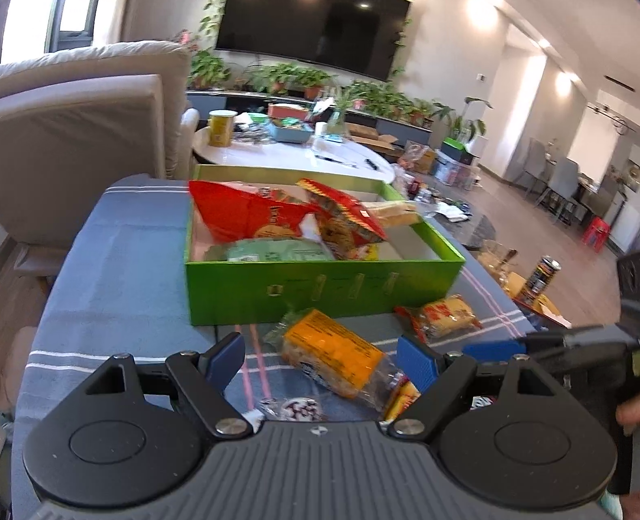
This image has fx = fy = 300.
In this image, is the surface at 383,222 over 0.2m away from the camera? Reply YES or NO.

YES

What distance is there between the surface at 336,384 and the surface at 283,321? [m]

0.082m

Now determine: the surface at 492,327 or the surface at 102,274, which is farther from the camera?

The surface at 492,327

